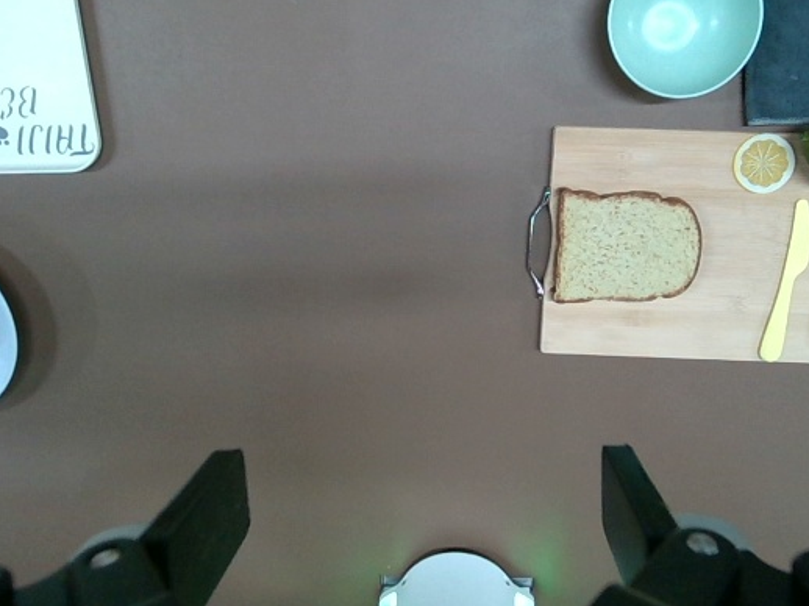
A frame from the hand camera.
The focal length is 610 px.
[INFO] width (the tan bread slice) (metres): 0.151
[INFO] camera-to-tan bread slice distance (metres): 0.612
